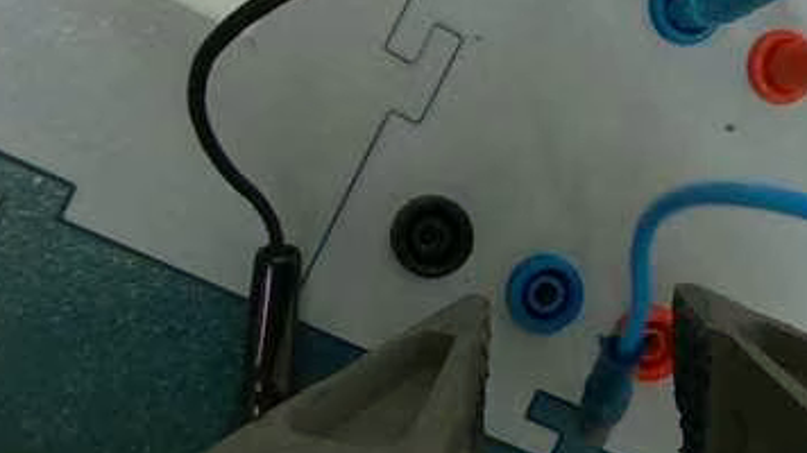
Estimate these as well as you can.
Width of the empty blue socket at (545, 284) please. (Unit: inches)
Roughly 0.5 in
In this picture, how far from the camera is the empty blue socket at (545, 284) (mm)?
Roughly 171 mm
